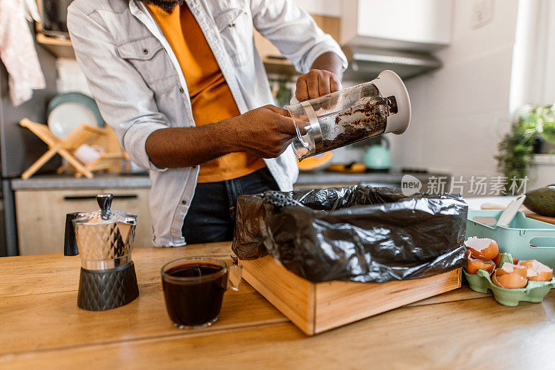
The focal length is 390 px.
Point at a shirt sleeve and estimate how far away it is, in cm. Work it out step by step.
Pixel: (116, 86)
Opposite edges: (73, 5), (160, 170)
Size in pixels = sqrt((160 - 73)^2 + (170 - 5)^2) = 187 px
Real size ≈ 42.4 cm
Distance = focal length * real size / size in pixels = 390 * 42.4 / 187 = 88.4 cm
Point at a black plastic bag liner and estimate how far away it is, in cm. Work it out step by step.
Pixel: (353, 233)
Opposite edges: (236, 229), (463, 235)
Size in pixels = sqrt((463 - 236)^2 + (235 - 229)^2) = 227 px
Real size ≈ 31.2 cm
Distance = focal length * real size / size in pixels = 390 * 31.2 / 227 = 53.6 cm
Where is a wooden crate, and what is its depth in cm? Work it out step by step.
Pixel: (337, 295)
Opposite edges: (243, 276), (458, 287)
Size in pixels = sqrt((458 - 243)^2 + (287 - 276)^2) = 215 px
Real size ≈ 29.4 cm
Distance = focal length * real size / size in pixels = 390 * 29.4 / 215 = 53.3 cm
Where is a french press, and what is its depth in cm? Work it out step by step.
Pixel: (351, 115)
Opposite edges: (293, 140), (408, 95)
Size in pixels = sqrt((408 - 293)^2 + (140 - 95)^2) = 123 px
Real size ≈ 20.5 cm
Distance = focal length * real size / size in pixels = 390 * 20.5 / 123 = 65.0 cm
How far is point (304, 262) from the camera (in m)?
0.479
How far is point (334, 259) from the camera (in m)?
0.488
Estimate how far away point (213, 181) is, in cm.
102.2
